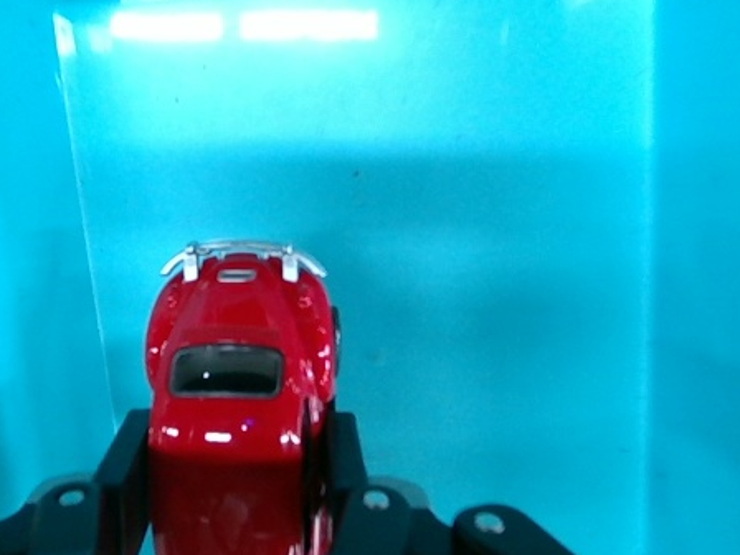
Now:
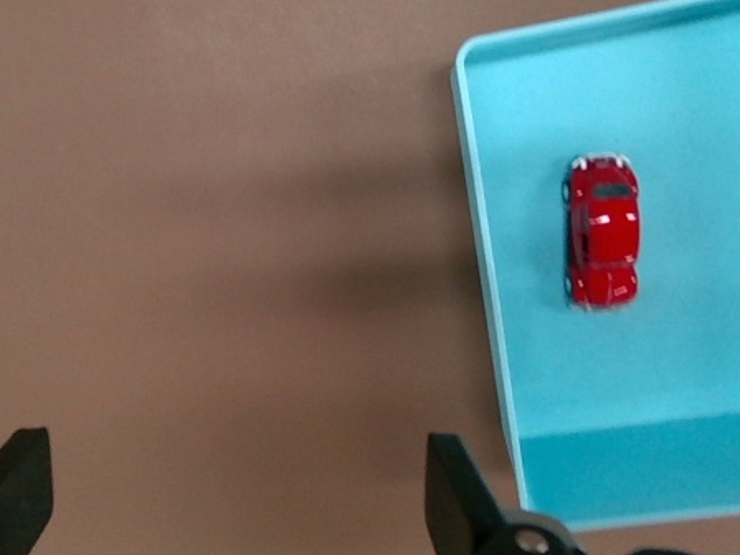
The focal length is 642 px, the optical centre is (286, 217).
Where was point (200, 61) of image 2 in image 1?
out of view
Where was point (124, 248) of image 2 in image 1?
out of view
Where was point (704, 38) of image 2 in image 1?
out of view
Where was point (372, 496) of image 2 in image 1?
out of view
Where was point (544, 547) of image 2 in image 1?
on the gripper
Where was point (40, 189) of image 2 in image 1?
out of view
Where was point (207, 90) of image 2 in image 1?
out of view
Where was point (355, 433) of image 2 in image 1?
out of view
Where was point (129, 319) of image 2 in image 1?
out of view
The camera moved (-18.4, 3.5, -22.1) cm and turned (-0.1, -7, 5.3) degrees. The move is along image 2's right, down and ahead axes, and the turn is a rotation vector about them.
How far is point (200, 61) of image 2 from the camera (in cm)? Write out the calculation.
Match in image 1: out of view, so can't triangulate
Estimated depth ≈ 48.2 cm
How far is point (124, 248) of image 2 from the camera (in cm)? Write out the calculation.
Match in image 1: out of view, so can't triangulate
Estimated depth ≈ 51.7 cm
